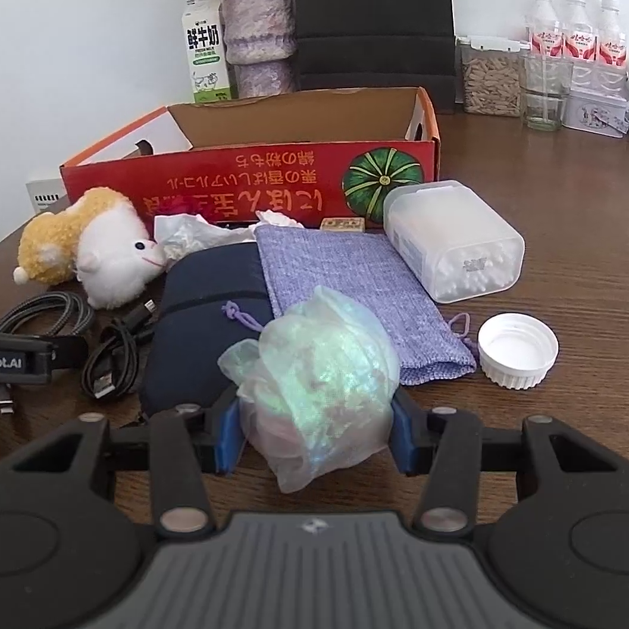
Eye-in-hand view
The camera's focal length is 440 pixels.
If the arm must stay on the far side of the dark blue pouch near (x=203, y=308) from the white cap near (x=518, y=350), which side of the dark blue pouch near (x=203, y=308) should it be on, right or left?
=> left
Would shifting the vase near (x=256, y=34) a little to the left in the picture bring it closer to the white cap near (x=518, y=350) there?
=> no
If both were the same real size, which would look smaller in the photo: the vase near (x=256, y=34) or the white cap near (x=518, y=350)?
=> the vase
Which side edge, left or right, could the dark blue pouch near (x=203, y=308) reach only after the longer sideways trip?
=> right
